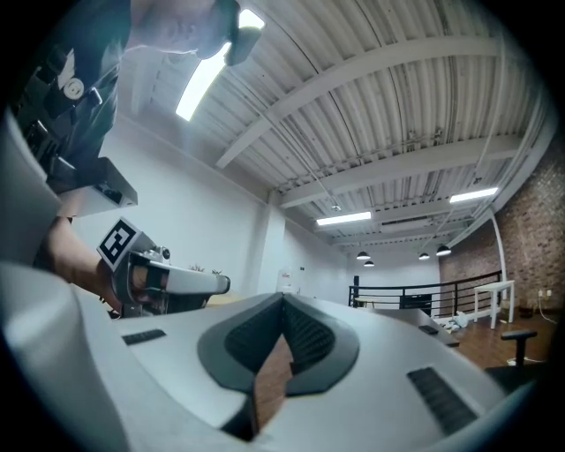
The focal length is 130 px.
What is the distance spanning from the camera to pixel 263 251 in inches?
100.80

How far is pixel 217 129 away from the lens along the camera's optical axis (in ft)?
5.785

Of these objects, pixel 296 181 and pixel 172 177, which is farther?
pixel 296 181

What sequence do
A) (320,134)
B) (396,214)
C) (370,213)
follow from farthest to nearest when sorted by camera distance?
(396,214), (370,213), (320,134)

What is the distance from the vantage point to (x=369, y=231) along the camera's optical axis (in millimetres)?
4731

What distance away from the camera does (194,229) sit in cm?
191.7

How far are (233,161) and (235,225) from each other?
50.87 inches

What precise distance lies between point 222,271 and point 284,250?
5.417 feet

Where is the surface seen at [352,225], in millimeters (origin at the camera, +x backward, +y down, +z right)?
(-3928, 32, 2188)

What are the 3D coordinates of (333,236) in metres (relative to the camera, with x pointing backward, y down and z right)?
(-5.363, 0.486, 2.090)

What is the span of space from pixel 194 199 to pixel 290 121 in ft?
6.211

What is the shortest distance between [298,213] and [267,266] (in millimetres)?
1944

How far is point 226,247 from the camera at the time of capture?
228.0 cm

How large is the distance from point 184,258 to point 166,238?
405 mm

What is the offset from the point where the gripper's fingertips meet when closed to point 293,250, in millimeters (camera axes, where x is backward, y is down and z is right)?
(-3511, 656, 291)

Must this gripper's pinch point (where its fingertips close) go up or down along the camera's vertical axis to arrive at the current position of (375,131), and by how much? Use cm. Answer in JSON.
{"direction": "up", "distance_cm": 137.2}

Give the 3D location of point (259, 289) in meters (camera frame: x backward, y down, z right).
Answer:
(-2.341, 1.213, -0.435)

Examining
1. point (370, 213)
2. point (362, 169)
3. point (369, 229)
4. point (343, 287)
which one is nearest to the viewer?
point (362, 169)

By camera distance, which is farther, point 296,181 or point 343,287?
point 343,287

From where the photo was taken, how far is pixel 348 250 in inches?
244.24

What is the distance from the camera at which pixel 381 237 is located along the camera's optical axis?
14.803 feet

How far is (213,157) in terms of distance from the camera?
216.3 cm

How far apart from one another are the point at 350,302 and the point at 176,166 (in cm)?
491.7

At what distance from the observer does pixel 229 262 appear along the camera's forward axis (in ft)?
7.452

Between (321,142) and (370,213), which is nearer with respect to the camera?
(321,142)

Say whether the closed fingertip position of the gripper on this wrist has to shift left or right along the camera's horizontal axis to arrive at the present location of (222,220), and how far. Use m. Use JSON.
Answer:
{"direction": "left", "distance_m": 1.085}

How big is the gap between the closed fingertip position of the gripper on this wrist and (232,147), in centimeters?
213.5
